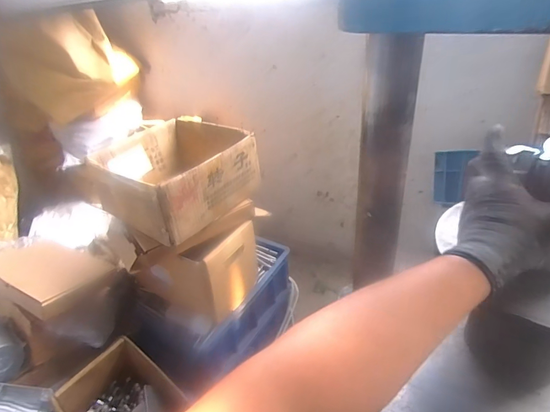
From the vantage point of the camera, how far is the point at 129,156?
0.82m

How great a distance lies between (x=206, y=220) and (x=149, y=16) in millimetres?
942

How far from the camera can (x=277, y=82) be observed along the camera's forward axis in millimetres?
1169

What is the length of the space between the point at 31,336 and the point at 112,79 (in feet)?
2.91

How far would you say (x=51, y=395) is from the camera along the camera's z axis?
2.174 feet

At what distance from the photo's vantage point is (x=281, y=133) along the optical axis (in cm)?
125.0

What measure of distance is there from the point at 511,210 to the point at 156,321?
79.6 centimetres

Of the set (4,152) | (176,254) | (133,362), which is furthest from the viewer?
(4,152)

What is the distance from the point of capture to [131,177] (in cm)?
82.4

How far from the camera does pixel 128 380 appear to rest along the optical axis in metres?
0.83

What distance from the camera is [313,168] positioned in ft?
4.08

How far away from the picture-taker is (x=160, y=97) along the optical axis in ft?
4.46

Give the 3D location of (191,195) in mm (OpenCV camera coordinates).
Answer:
(-159, -20, 666)

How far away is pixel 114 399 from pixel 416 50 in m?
0.90

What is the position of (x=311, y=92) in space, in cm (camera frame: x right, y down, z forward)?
(11.0, -35.6, 113.0)

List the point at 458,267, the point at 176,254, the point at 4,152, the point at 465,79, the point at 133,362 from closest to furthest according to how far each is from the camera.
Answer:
the point at 458,267, the point at 176,254, the point at 133,362, the point at 465,79, the point at 4,152

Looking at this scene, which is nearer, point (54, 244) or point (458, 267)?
point (458, 267)

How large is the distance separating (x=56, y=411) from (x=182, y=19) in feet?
3.80

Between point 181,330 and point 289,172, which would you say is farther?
point 289,172

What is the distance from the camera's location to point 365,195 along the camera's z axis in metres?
0.52

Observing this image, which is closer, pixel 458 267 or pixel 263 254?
pixel 458 267

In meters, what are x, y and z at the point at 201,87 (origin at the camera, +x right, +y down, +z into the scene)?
(-0.269, -0.431, 1.283)

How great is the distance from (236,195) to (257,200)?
58.1cm
